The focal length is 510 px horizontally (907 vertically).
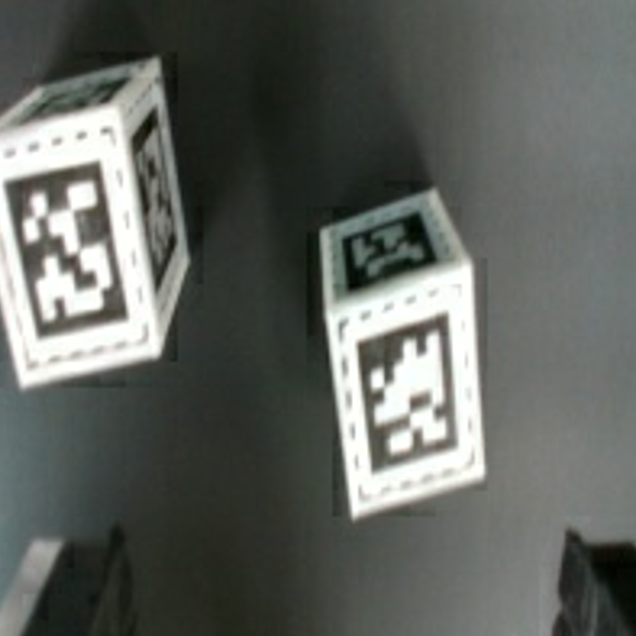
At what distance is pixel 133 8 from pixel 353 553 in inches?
4.22

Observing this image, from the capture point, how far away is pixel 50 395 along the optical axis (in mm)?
144

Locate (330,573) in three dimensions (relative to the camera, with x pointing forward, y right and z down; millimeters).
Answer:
(162, 4, 45)

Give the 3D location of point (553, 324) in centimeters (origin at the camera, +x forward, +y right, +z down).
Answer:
(14.4, 6.6, 0.1)

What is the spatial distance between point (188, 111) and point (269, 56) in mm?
22

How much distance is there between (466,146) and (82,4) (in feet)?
0.316

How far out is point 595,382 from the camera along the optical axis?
0.148 m

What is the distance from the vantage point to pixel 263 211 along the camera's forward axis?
13.4 centimetres

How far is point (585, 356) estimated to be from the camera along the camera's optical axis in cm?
14.6

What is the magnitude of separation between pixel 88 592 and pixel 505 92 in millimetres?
111

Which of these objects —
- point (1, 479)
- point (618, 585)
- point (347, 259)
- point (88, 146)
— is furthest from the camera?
point (1, 479)

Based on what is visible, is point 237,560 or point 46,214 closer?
point 46,214

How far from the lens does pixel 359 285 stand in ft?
0.369

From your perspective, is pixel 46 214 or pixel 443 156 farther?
pixel 443 156

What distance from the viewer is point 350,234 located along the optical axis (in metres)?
0.131

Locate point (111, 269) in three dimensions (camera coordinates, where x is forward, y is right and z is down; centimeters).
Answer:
(10.5, -4.2, -0.6)

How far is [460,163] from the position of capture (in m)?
0.132

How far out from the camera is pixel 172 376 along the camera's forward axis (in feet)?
0.473

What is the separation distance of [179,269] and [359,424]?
0.051 m

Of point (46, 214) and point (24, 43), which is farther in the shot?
point (24, 43)

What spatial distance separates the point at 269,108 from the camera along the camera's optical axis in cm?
12.8

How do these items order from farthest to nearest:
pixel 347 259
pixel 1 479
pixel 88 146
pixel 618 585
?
pixel 1 479
pixel 347 259
pixel 88 146
pixel 618 585
